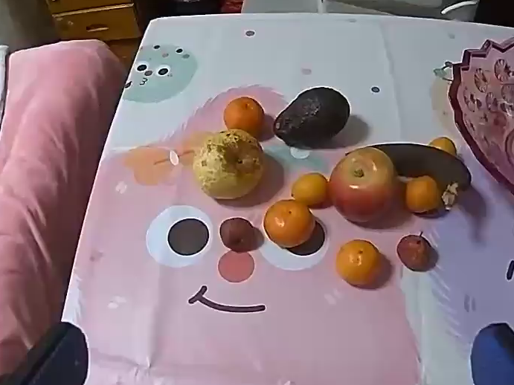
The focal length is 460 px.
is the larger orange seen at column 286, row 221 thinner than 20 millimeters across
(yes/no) no
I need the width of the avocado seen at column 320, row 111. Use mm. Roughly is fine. roughly 77 millimeters
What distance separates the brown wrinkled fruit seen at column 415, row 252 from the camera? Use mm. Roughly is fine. roughly 399 millimeters
